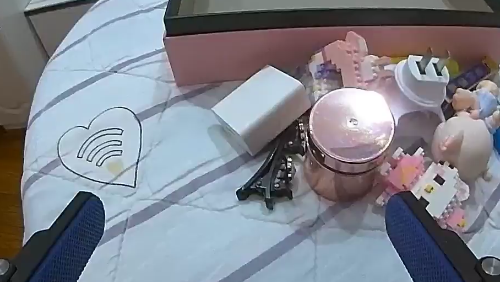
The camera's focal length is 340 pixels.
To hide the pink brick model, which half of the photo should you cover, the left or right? right
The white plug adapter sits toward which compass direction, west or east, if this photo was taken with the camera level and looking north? east
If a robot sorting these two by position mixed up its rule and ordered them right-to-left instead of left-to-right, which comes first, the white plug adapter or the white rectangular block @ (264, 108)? the white plug adapter
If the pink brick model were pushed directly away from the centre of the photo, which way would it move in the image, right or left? right
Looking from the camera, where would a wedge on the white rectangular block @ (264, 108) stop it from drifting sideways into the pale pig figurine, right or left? right
